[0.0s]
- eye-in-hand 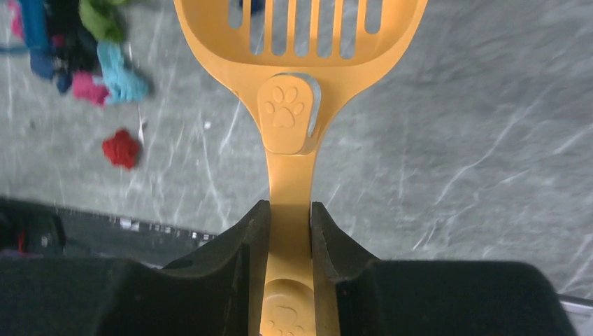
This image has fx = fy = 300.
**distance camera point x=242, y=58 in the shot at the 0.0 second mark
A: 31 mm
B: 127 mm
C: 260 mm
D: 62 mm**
B

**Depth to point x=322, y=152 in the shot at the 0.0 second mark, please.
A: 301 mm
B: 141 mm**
A

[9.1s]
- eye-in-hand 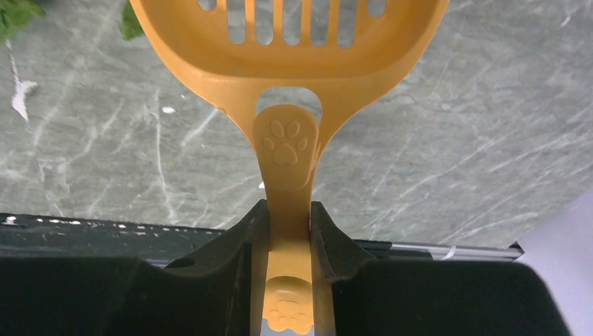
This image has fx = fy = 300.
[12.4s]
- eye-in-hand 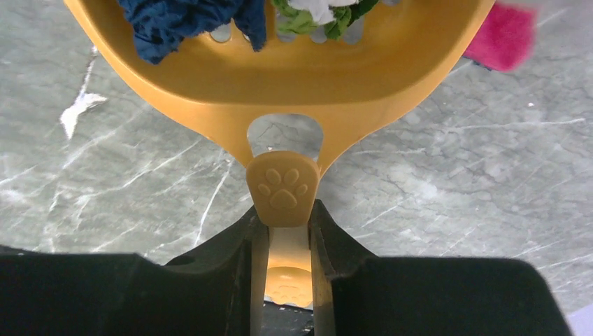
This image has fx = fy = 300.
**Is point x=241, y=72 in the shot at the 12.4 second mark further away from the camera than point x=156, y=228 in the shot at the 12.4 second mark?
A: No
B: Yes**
A

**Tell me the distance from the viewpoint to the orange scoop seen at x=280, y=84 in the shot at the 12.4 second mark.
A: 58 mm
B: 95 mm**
B

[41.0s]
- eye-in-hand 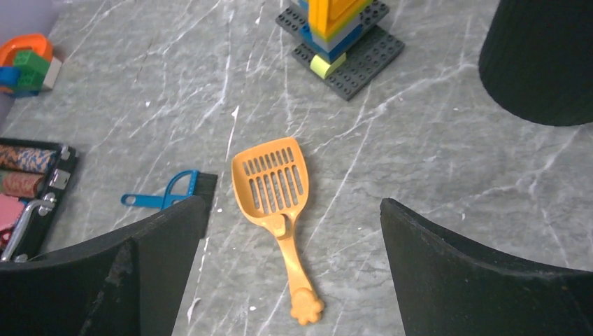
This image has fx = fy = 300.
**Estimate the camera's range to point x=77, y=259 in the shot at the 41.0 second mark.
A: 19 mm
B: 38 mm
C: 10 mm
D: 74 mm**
D

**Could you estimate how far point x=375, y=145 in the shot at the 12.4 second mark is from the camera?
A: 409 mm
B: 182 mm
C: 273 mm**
B

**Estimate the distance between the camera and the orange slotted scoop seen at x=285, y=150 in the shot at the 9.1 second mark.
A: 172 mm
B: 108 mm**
B

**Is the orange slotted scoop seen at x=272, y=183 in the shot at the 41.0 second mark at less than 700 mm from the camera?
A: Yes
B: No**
A

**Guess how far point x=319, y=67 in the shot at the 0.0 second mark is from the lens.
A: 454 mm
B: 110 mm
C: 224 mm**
B

